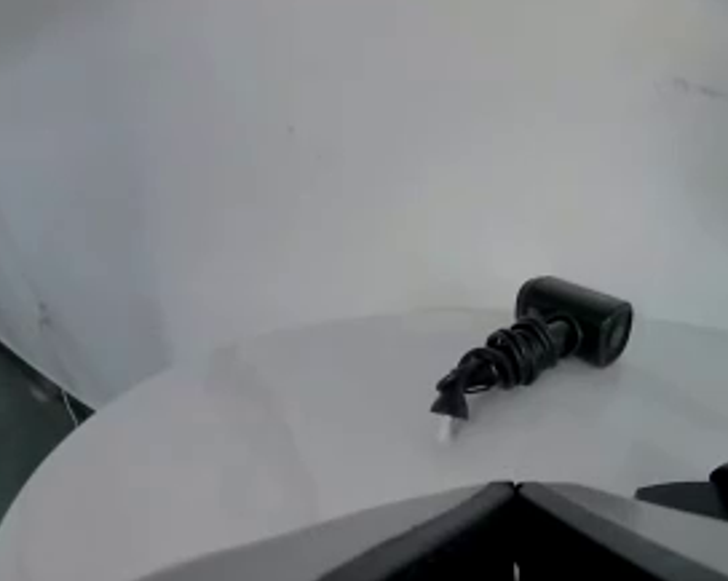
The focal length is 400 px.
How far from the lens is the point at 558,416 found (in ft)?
0.947

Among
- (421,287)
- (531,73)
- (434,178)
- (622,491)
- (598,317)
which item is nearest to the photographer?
(622,491)

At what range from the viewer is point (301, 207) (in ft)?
2.260

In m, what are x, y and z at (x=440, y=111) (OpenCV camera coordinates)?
(0.093, -0.247, 0.524)

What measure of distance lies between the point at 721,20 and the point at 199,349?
111.5 cm

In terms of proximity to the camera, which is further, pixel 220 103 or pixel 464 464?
pixel 220 103

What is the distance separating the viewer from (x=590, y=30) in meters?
0.393

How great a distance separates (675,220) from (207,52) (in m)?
0.831

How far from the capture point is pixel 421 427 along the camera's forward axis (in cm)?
29.7

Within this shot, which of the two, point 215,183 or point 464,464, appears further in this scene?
point 215,183

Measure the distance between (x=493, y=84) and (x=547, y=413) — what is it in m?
0.419

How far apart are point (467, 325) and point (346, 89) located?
39.4cm

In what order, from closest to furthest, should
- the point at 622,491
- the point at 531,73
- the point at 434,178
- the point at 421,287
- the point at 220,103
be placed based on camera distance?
the point at 622,491, the point at 531,73, the point at 434,178, the point at 421,287, the point at 220,103

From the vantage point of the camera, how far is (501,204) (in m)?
0.516

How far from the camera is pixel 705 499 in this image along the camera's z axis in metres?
0.160

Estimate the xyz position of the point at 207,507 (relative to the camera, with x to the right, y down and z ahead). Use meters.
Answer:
(-0.101, 0.128, 0.239)

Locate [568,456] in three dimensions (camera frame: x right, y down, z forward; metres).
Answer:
(0.137, 0.120, 0.245)

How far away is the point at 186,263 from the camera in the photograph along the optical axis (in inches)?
34.93

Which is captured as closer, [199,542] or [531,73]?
[199,542]

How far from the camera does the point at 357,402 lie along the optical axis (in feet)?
1.096

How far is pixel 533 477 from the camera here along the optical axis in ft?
0.761

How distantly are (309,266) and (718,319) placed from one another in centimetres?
64.7

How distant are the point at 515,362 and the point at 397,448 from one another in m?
0.118
